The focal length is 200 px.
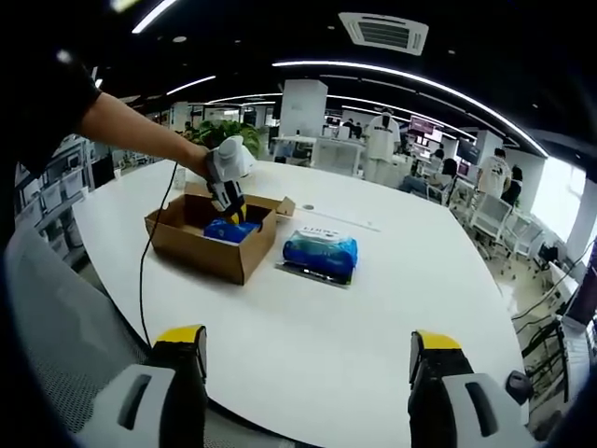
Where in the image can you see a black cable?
[142,264]

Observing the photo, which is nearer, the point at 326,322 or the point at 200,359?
the point at 200,359

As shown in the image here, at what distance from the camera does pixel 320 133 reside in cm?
513.5

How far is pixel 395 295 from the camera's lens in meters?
0.363

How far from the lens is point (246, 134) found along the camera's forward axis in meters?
0.725

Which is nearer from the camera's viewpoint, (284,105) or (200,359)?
(200,359)

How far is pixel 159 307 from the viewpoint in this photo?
0.266 m

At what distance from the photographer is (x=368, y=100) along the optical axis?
4.702 meters

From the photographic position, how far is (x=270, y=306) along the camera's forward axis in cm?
31.7

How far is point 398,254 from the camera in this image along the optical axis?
491 millimetres

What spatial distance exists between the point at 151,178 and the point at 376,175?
106.71 inches

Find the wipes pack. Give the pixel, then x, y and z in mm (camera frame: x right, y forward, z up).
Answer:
(320,254), at (25, 380, -28)

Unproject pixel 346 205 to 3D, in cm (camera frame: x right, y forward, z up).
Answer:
(14.7, 72.8, 12.8)

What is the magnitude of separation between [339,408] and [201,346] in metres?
0.208

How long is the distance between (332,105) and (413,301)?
21.353 feet

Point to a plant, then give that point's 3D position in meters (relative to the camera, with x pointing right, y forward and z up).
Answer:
(224, 133), at (-0.326, 0.646, 0.416)

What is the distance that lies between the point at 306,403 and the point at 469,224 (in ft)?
9.932

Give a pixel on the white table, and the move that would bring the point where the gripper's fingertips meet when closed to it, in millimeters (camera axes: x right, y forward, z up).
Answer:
(373, 308), offset (110, 206, -71)

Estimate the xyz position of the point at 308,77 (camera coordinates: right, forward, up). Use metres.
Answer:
(0.023, 4.292, 4.673)

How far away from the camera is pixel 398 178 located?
2809mm

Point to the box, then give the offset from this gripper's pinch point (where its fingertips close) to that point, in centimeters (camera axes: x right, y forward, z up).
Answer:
[201,245], offset (-20.8, 20.0, 4.4)
